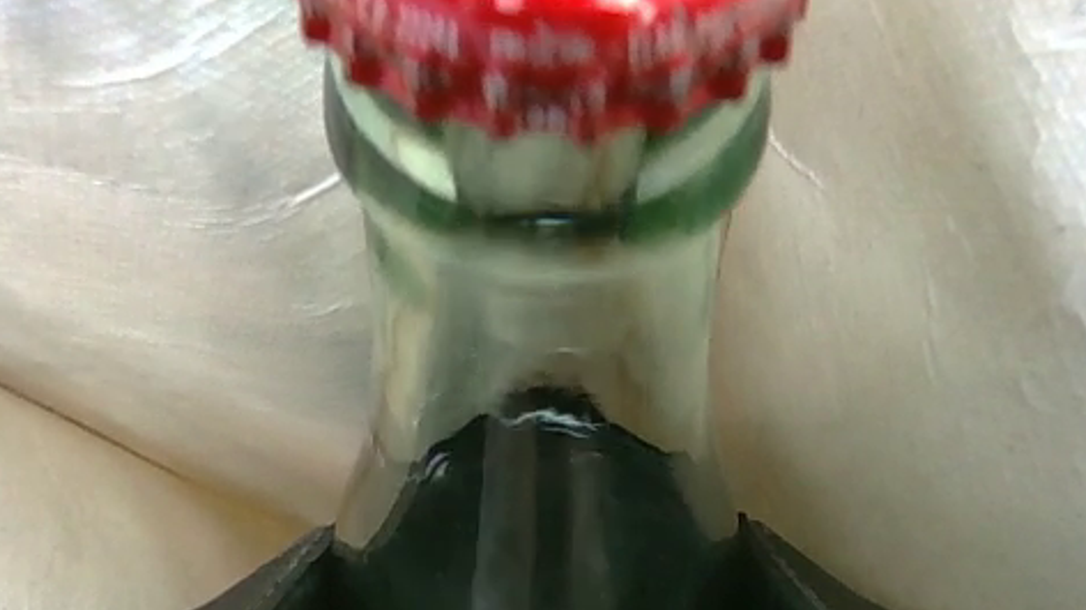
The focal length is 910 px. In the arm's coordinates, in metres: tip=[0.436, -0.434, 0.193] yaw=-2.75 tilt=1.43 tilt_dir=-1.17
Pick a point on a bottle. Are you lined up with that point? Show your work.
Bottle: at (548, 86)
Going straight down, the gripper lands at: (539, 546)
Offset right in the image ≈ 0.004 m
Offset up in the image ≈ -0.004 m
Image right, in the arm's axes = (cos(yaw), sin(yaw)) = (cos(-2.75), sin(-2.75)) = (-0.924, -0.382)
Image up, in the arm's axes = (-sin(yaw), cos(yaw)) = (0.382, -0.924)
Move = offset right · image right + offset up · image up = 0.004 · (-0.924, -0.382) + (-0.004) · (0.382, -0.924) = (-0.005, 0.002) m
Target = tip + move = (0.436, -0.434) + (-0.005, 0.002) = (0.431, -0.432) m
Length of the move = √((-0.005)² + 0.002²) = 0.005 m
Lined up (within 0.02 m)? 0.005 < 0.02, so yes
